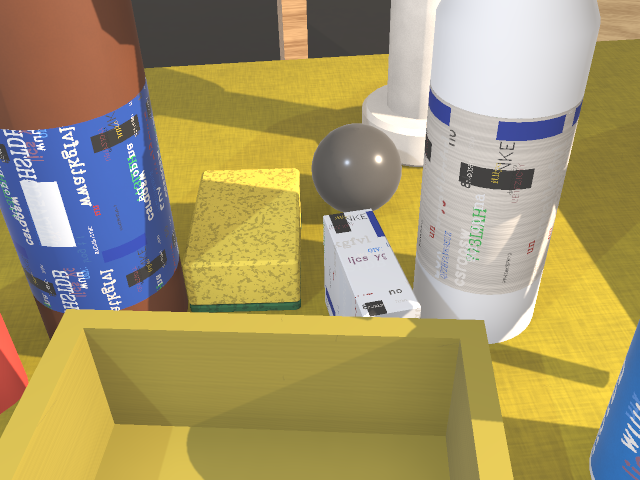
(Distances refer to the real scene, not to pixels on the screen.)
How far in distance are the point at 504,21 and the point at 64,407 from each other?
0.841 feet

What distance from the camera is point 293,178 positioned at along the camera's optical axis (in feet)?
1.58

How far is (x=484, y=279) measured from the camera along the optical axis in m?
0.38

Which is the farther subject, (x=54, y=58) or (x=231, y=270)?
(x=231, y=270)

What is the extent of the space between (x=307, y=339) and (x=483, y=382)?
0.266 feet

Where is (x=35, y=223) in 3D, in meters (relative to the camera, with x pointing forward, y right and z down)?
(0.340, -0.142, -0.008)

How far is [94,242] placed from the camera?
0.35 metres

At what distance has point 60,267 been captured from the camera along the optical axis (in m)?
0.36

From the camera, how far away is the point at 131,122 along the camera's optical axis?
33.3cm

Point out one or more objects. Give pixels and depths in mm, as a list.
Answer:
- sponge (245, 242): 425 mm

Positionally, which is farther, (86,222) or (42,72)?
(86,222)

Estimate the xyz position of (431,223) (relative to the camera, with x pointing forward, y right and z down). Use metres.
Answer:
(0.379, 0.062, -0.009)

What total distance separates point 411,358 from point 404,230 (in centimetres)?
19.2

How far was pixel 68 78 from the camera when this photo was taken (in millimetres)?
298

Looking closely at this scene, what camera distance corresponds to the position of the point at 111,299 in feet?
1.23

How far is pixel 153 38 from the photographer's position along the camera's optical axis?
318.0 centimetres

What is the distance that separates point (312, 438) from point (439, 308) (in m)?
0.11

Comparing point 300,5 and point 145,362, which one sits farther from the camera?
point 300,5
